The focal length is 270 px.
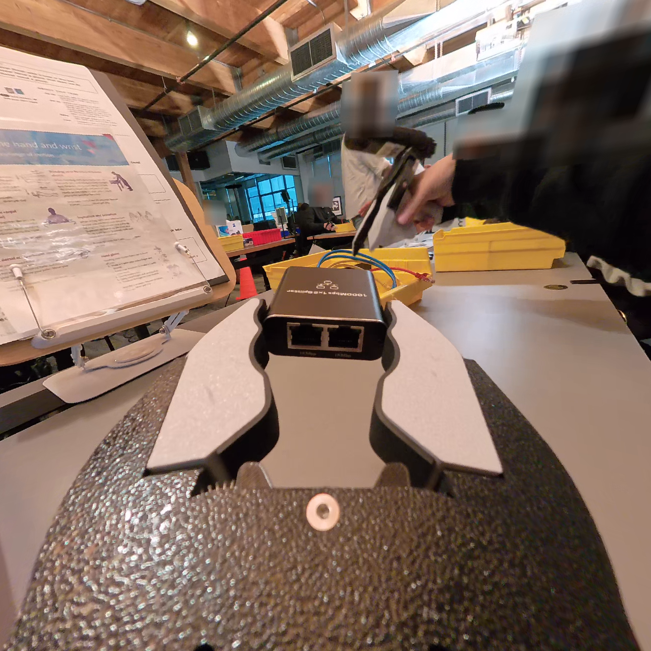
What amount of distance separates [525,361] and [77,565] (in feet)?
1.236

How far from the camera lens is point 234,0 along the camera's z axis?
316.8 centimetres

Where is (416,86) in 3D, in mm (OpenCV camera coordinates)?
(1582, -4131, 4730)

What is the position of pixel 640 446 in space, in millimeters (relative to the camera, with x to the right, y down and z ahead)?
(225, 86, 195)

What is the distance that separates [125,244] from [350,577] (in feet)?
1.589

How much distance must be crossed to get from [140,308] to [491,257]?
771mm

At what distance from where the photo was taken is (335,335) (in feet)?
0.374

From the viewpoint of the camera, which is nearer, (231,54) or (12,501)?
(12,501)

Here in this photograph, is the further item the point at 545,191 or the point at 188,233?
the point at 188,233

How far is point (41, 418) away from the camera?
13.59 inches

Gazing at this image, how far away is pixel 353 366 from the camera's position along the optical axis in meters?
0.357

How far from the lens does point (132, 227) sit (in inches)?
16.11

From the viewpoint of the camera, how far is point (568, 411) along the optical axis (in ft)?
0.767

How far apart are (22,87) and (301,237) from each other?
360.2cm

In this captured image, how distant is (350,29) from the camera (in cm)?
301.2

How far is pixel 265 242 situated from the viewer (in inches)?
92.53

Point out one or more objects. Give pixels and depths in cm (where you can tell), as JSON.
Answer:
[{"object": "black switch", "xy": [325, 310], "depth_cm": 11.5}, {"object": "blue cord", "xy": [372, 259]}, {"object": "grey table", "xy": [511, 352], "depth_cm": 33.5}, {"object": "yellow bin", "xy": [405, 260], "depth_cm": 56.9}, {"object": "document stand", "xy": [105, 211], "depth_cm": 39.3}]

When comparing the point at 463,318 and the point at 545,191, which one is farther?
the point at 463,318
